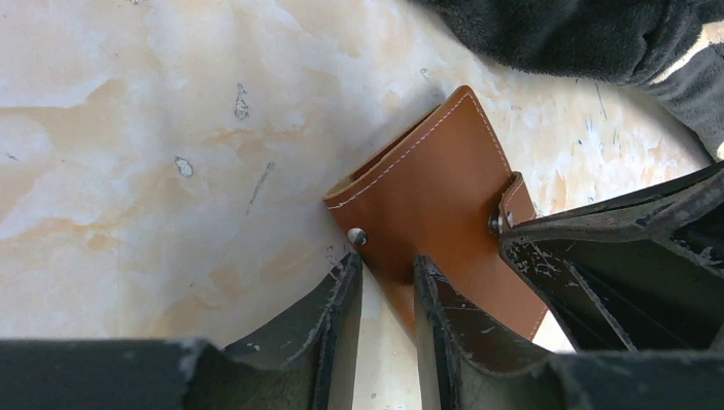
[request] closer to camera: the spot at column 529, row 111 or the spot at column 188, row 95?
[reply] It's the spot at column 188, row 95.
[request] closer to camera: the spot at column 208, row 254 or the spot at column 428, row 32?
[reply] It's the spot at column 208, row 254.
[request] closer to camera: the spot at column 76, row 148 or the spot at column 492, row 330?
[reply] It's the spot at column 492, row 330.
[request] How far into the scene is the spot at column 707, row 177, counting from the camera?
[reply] 0.103 meters or so.
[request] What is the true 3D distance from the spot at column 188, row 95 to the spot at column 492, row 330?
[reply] 0.100 meters
